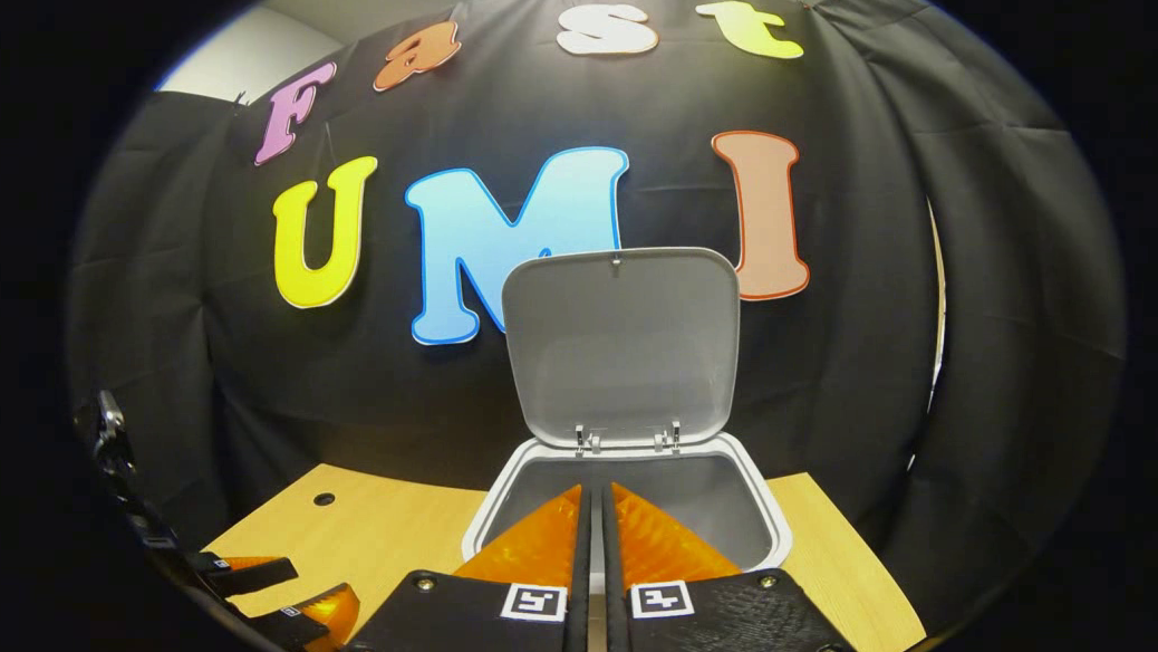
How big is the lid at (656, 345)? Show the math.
True size ≈ 17.5 cm
Endpoints: (510, 354), (737, 341)
Size in the image = √((737 − 510)² + (354 − 341)²) = 227 px
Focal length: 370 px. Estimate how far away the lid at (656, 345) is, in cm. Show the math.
Depth = focal length × true size / size in the image = 370 × 17.5 / 227 = 28.5 cm
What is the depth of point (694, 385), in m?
0.282
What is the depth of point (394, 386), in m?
0.571
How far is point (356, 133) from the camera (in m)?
0.443
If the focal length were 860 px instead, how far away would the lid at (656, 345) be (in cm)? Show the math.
Depth = focal length × true size / size in the image = 860 × 17.5 / 227 = 66.3 cm
